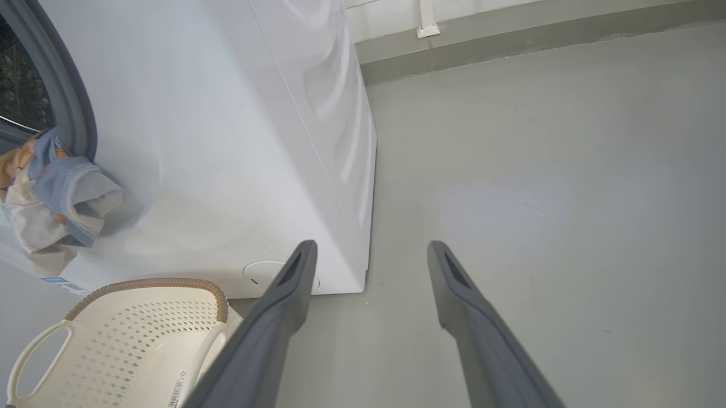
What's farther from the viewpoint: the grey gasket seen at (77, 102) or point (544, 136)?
point (544, 136)
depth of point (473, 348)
6.8cm
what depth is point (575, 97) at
60.8cm
